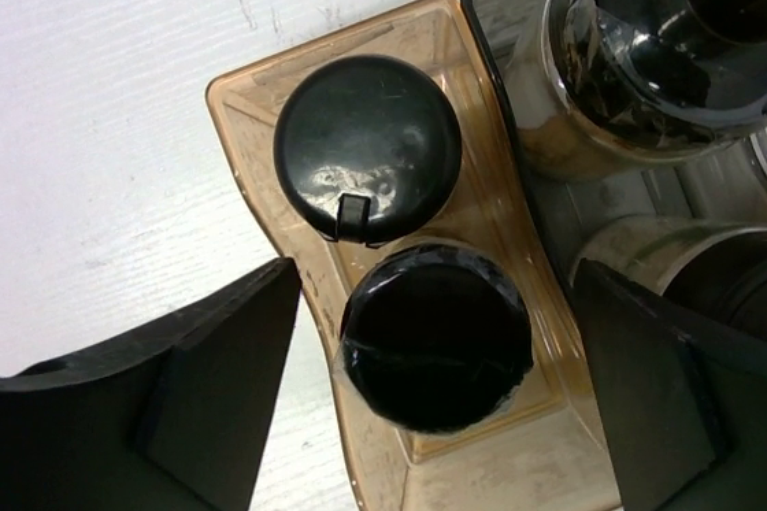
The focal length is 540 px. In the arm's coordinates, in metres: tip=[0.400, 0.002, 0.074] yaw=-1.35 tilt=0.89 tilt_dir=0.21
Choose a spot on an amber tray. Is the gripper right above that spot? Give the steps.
Amber tray: at (534, 465)
Spot straight below the gripper: (433, 270)
Offset right in the image ≈ 0.034 m
Offset up in the image ≈ -0.072 m
Image right, in the arm's axes = (cos(yaw), sin(yaw)) = (cos(-1.35), sin(-1.35)) = (0.219, -0.976)
Image up, in the arm's axes = (-sin(yaw), cos(yaw)) = (0.976, 0.219)
Move = offset right × image right + offset up × image up = 0.034 × (0.219, -0.976) + (-0.072) × (0.976, 0.219) = (-0.063, -0.049) m
New position = tip + move = (0.400, 0.002) + (-0.063, -0.049) = (0.337, -0.047) m
Length of the move = √((-0.063)² + (-0.049)²) = 0.080 m
Lined up (within 0.02 m)? 0.080 ≥ 0.02, so no
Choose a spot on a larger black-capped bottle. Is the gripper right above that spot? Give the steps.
Larger black-capped bottle: at (686, 26)
Spot straight below the gripper: (433, 270)
Offset right in the image ≈ 0.049 m
Offset up in the image ≈ 0.051 m
Image right, in the arm's axes = (cos(yaw), sin(yaw)) = (cos(-1.35), sin(-1.35)) = (0.219, -0.976)
Image up, in the arm's axes = (-sin(yaw), cos(yaw)) = (0.976, 0.219)
Move = offset right × image right + offset up × image up = 0.049 × (0.219, -0.976) + 0.051 × (0.976, 0.219) = (0.061, -0.037) m
New position = tip + move = (0.400, 0.002) + (0.061, -0.037) = (0.461, -0.035) m
Length of the move = √(0.061² + (-0.037)²) = 0.071 m
Lined up (within 0.02 m)? 0.071 ≥ 0.02, so no
